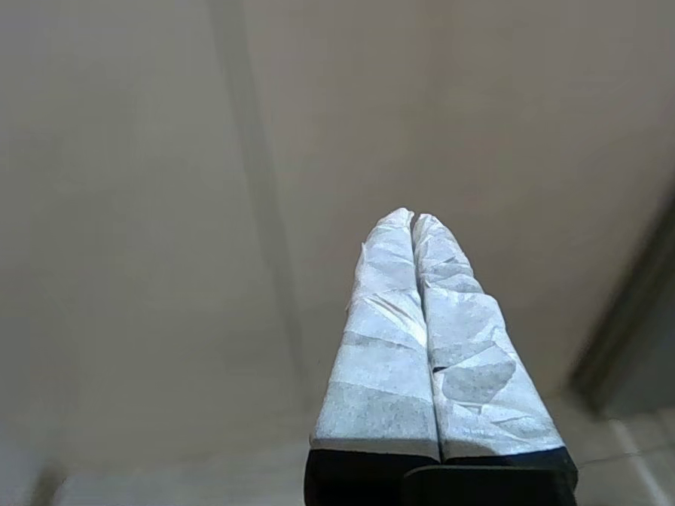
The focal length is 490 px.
distance the point at [615, 427] to the point at [584, 446] (mm) ... 82
direct distance the point at [369, 202]–the point at [572, 425] (mm) ... 746
viewer distance to the point at [584, 446] (mm) ... 941
the point at [369, 202] depth estimate (mm) ... 533
depth of the point at [628, 461] (mm) ... 914
the point at [615, 427] depth (from camera) (mm) ... 958
the point at [572, 425] camera depth (mm) ... 969
